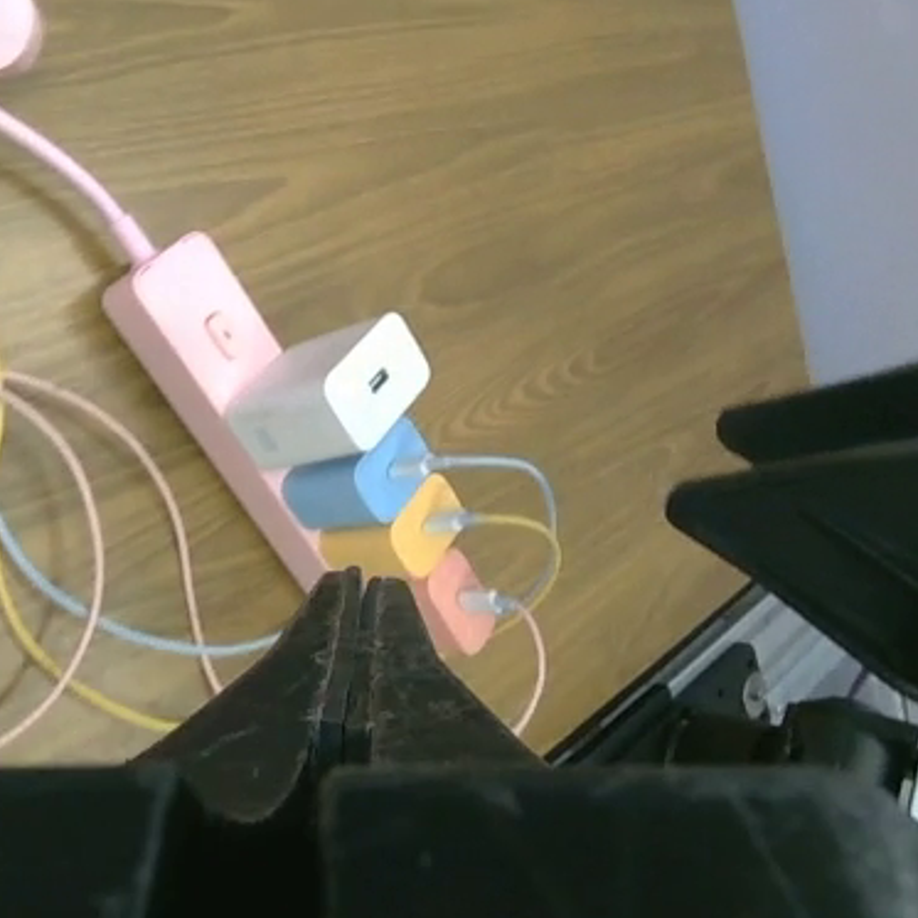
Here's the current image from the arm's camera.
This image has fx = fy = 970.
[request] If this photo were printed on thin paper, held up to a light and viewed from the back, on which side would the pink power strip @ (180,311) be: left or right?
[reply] right
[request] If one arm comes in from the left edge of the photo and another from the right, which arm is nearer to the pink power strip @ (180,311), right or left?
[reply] left
